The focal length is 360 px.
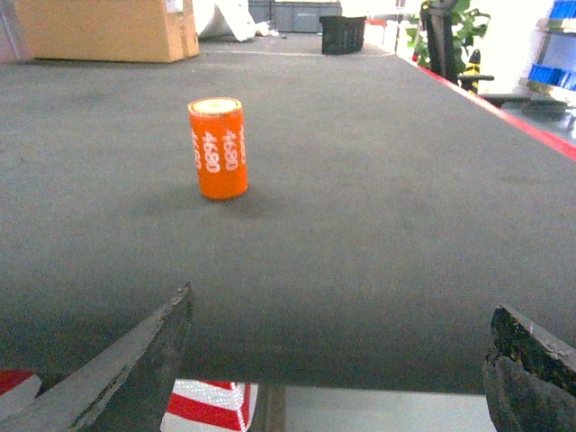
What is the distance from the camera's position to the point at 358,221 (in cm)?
29.8

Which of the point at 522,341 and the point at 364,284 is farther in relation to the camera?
the point at 364,284

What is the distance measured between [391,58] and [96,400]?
4.762ft

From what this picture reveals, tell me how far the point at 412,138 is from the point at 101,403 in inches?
19.79

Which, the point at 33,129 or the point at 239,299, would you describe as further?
the point at 33,129

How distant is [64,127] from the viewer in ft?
1.706

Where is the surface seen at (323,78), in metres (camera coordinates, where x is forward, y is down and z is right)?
(0.905, -0.366, 0.075)

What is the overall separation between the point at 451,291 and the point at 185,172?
0.909ft

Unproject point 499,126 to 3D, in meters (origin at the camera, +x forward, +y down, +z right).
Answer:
(0.562, -0.154, 0.323)

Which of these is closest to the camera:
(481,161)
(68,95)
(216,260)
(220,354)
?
(220,354)

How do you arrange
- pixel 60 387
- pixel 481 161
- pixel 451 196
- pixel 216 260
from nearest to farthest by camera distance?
pixel 60 387 < pixel 216 260 < pixel 451 196 < pixel 481 161

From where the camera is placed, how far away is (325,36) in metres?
1.399

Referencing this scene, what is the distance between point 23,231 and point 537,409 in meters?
0.335

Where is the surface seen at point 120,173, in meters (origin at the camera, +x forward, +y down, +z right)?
(0.376, -0.054, -0.181)

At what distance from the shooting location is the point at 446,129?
1.781 feet

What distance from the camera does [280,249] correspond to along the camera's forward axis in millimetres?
265

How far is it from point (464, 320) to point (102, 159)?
1.305 ft

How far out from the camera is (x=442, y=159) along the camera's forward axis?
428 mm

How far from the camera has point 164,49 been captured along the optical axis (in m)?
1.109

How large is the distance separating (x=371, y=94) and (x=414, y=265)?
1.939 feet

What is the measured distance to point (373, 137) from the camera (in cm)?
50.0

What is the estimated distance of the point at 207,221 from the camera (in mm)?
295
